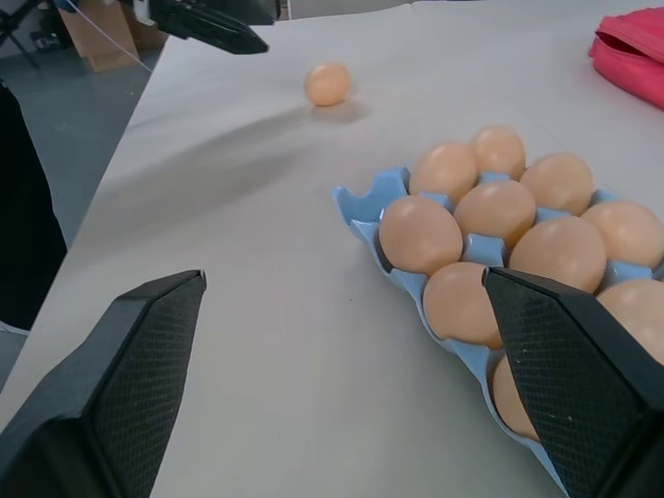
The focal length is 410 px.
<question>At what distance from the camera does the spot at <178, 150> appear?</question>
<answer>366 mm</answer>
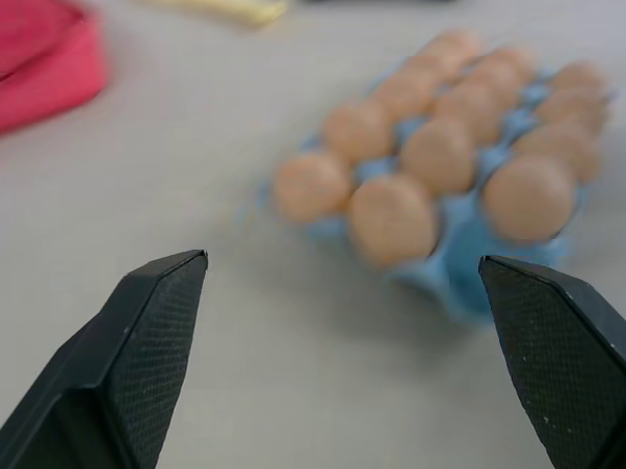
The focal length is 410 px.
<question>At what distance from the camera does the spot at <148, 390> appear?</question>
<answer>67 mm</answer>
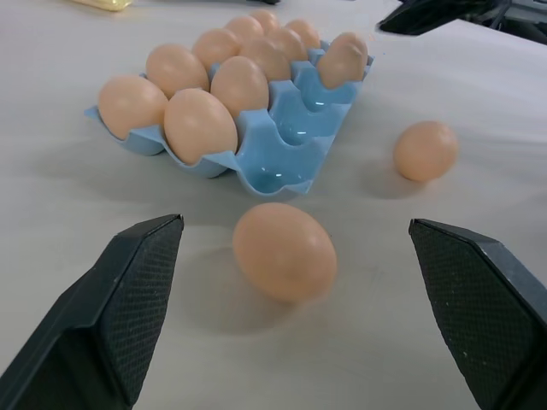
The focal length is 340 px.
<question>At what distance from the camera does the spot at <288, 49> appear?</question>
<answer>271 mm</answer>
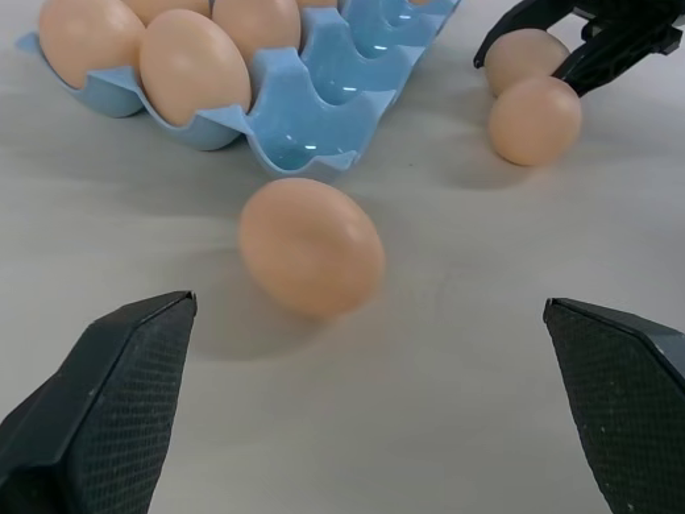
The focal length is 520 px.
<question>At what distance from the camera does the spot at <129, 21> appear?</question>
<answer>201 mm</answer>
